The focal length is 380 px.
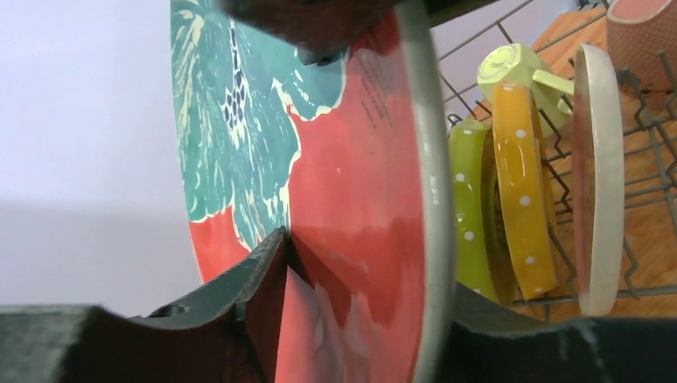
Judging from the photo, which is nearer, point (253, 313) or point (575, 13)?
point (253, 313)

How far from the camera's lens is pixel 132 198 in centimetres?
65.8

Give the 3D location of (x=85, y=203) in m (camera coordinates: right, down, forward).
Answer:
(-0.433, 0.020, 0.643)

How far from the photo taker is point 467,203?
0.932ft

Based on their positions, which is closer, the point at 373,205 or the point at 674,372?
the point at 674,372

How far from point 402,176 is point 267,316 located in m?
0.035

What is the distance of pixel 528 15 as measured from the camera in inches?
28.09

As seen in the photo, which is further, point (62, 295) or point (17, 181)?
point (62, 295)

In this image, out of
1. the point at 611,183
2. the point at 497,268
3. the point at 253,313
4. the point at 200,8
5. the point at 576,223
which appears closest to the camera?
the point at 253,313

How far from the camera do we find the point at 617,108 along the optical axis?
0.692 feet

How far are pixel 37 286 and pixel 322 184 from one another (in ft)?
2.583

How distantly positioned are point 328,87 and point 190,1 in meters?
0.137

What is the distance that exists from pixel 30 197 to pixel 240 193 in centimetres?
63.4

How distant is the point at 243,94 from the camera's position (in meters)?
0.164

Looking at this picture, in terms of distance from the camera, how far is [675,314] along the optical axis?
0.991 feet

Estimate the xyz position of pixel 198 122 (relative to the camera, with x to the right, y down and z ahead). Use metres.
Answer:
(-0.081, -0.039, 0.217)

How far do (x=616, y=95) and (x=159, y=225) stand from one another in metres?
0.682

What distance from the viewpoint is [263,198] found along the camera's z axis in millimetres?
163

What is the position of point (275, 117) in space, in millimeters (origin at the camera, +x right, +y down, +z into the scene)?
(-23, -27, 139)

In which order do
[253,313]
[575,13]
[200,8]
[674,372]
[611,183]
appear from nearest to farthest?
1. [674,372]
2. [253,313]
3. [200,8]
4. [611,183]
5. [575,13]

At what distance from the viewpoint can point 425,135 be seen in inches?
2.31

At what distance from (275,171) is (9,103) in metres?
0.659

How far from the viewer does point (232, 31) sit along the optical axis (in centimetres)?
15.9
